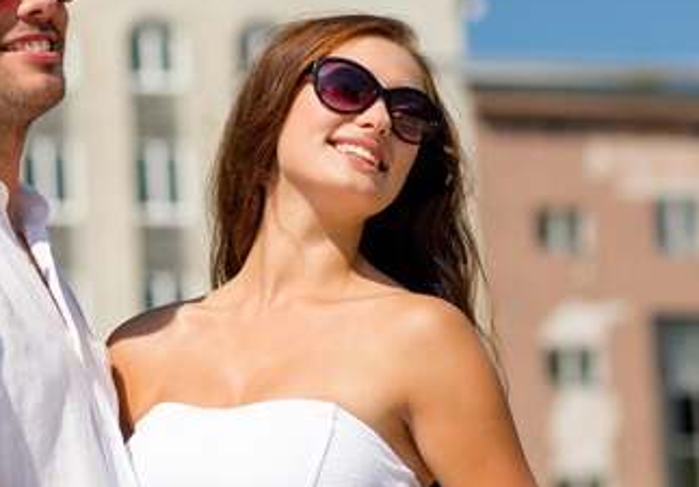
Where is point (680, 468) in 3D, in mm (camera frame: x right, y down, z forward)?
(8228, 5593, 64518)

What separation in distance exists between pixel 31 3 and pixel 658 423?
201ft

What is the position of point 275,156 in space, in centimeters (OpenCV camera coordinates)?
(-14, -16, 481)

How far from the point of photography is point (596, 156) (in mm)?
66233

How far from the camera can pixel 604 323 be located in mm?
64784

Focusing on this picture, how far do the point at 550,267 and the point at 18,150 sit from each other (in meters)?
61.0

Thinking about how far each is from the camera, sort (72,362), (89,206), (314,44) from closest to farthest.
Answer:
(72,362) → (314,44) → (89,206)

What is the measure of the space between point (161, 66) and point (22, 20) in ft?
194

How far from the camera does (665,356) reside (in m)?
65.7

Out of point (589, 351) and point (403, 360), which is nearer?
point (403, 360)

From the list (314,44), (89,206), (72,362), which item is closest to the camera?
(72,362)

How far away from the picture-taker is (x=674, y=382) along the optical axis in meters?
65.3

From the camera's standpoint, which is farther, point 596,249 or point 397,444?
point 596,249

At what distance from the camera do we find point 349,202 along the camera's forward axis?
4633 millimetres

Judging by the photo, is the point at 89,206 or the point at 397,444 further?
the point at 89,206

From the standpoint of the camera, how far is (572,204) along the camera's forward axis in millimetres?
65982

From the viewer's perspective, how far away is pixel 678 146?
67.5 meters

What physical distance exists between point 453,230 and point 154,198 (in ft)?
188

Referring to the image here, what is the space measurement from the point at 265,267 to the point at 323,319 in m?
0.27

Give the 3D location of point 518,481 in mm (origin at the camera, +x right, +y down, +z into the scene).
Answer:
(278, 392, 4271)

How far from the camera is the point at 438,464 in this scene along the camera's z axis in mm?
4256

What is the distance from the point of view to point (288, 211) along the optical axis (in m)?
4.72

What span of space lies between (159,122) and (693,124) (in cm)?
1454
